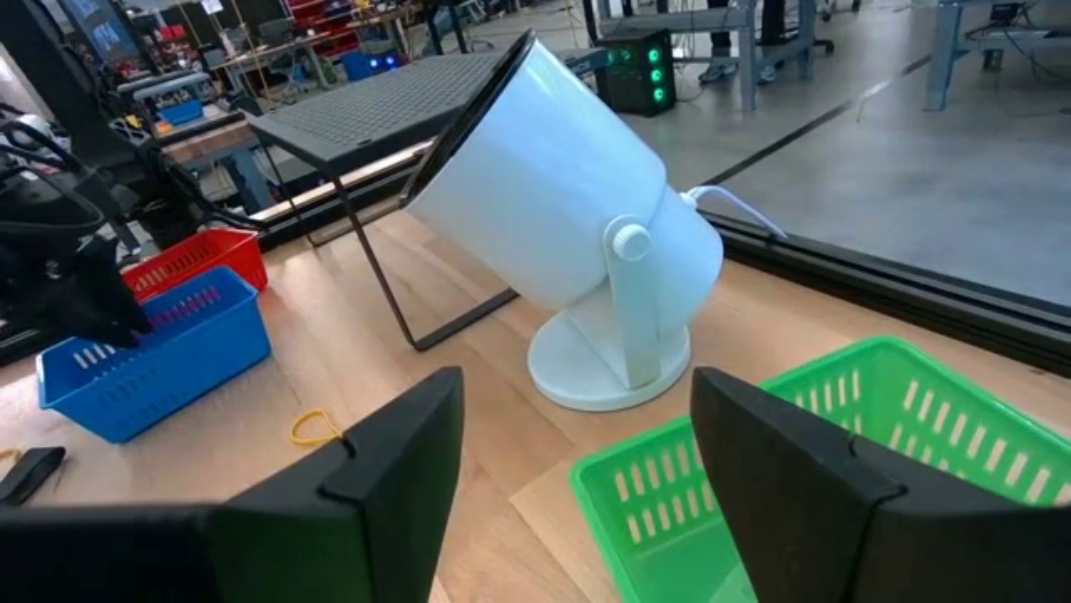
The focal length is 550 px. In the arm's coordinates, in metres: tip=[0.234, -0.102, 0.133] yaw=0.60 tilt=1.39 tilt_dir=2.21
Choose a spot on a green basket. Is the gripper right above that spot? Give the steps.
Green basket: at (884, 389)
Where the gripper would land: below the image
Gap right in the image ≈ 0.117 m
Gap up in the image ≈ 0.096 m
Image right, in the arm's axes = (cos(yaw), sin(yaw)) = (cos(0.60), sin(0.60)) = (0.825, 0.565)
Image up, in the arm's axes = (-sin(yaw), cos(yaw)) = (-0.565, 0.825)
Move = gap right * image right + gap up * image up = 0.117 * (0.825, 0.565) + 0.096 * (-0.565, 0.825) = (0.042, 0.145) m
Target = tip + move = (0.234, -0.102) + (0.042, 0.145) = (0.276, 0.043) m
Length of the move = sqrt(0.042^2 + 0.145^2) = 0.151 m
Lined up (within 0.02 m)? 0.151 >= 0.02, so no
